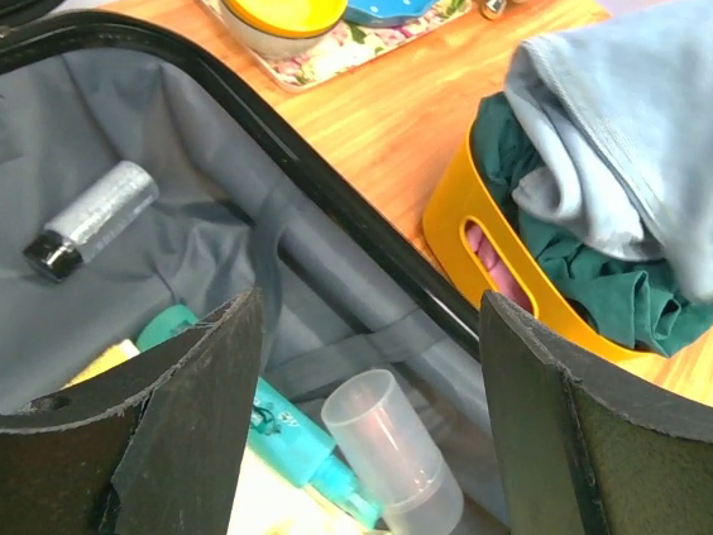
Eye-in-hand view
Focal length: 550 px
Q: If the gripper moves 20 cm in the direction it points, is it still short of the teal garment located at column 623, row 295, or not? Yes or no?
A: no
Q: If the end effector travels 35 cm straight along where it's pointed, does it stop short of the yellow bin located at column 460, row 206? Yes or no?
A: no
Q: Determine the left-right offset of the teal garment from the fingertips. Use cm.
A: right: 14.7 cm
